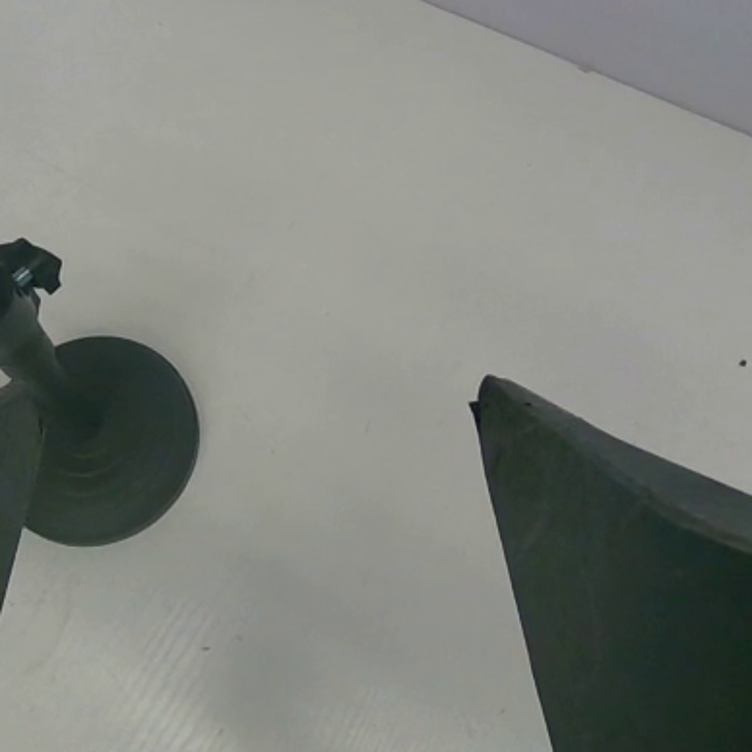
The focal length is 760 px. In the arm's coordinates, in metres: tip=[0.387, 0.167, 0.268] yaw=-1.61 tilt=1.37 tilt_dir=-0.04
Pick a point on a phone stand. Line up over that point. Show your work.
Phone stand: at (115, 406)
Spot straight below the gripper: (274, 587)
Gap right in the picture ~ -0.084 m
Gap up in the picture ~ 0.089 m
Picture right, in the arm's axes = (cos(yaw), sin(yaw)) = (cos(-1.61), sin(-1.61)) = (-0.039, -0.999)
Picture up, in the arm's axes = (-sin(yaw), cos(yaw)) = (0.999, -0.039)
Move = gap right * picture right + gap up * picture up = -0.084 * (-0.039, -0.999) + 0.089 * (0.999, -0.039) = (0.092, 0.080) m
New position = tip + move = (0.387, 0.167) + (0.092, 0.080) = (0.479, 0.247) m
Length of the move = sqrt(0.092**2 + 0.080**2) = 0.122 m
Lined up already (within 0.02 m)? 0.122 >= 0.02, so no
